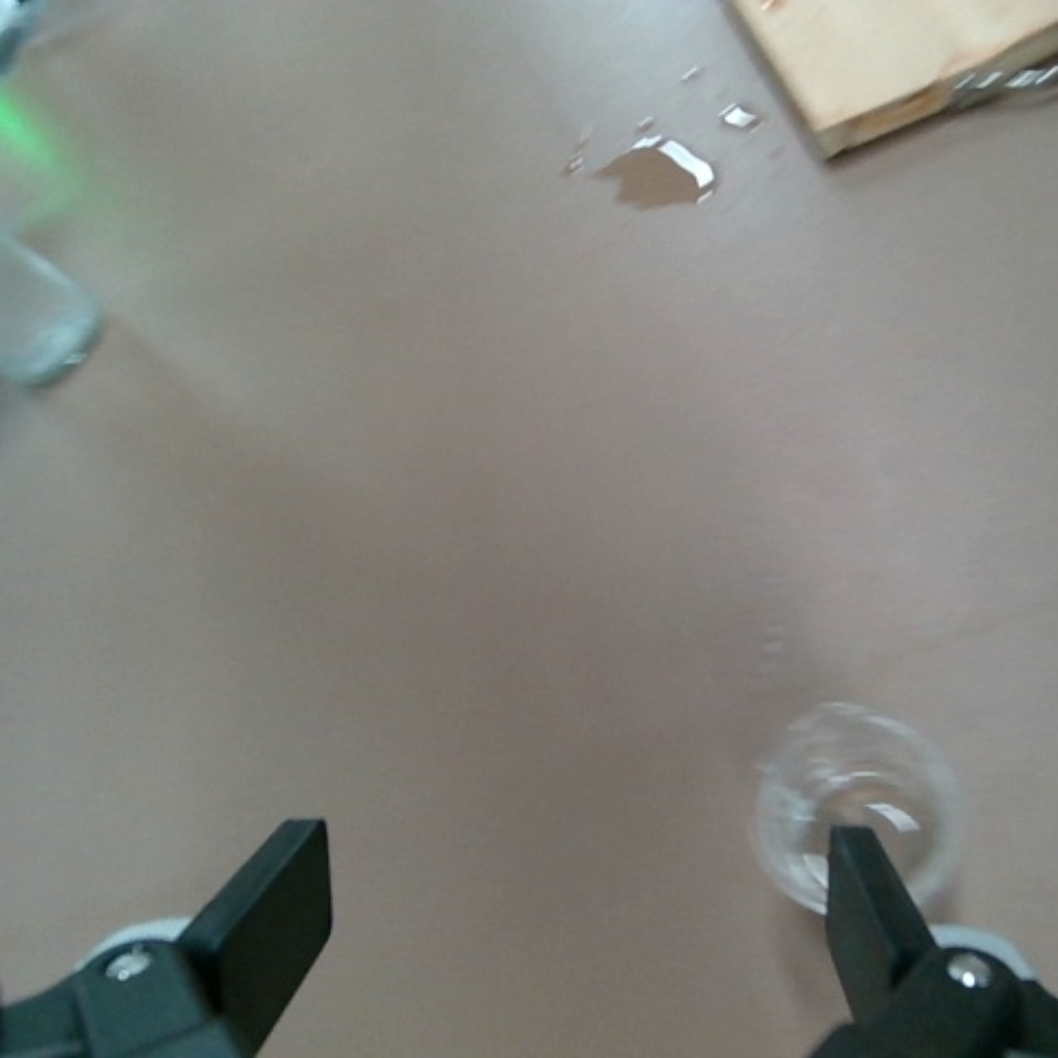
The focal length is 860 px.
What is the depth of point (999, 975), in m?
0.10
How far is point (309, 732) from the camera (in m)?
0.34
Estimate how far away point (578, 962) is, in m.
0.26
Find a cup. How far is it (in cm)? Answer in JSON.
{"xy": [858, 810], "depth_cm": 25.6}
